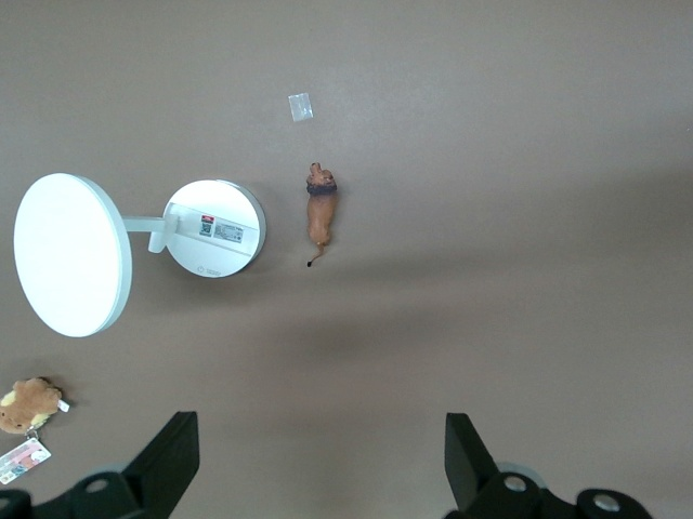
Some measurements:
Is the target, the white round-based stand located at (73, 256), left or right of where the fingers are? Left
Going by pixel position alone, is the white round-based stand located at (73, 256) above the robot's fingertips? Yes
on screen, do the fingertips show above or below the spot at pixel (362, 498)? Above
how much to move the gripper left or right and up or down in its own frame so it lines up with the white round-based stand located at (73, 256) Left 0.184 metres, then up 0.056 metres
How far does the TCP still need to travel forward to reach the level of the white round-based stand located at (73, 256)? 0.133 metres
